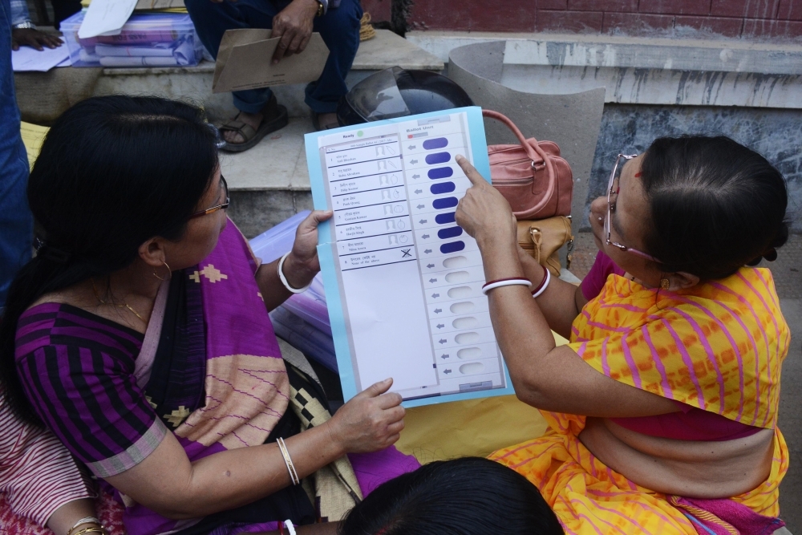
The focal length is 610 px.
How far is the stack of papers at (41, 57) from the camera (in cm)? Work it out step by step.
Opposite edges: (11, 60), (69, 56)
Real size ~ 30.1 cm
Apparent size = sqrt((69 - 11)**2 + (60 - 56)**2) = 58 px
Depth = focal length * real size / apparent size = 610 * 30.1 / 58 = 316.6 cm
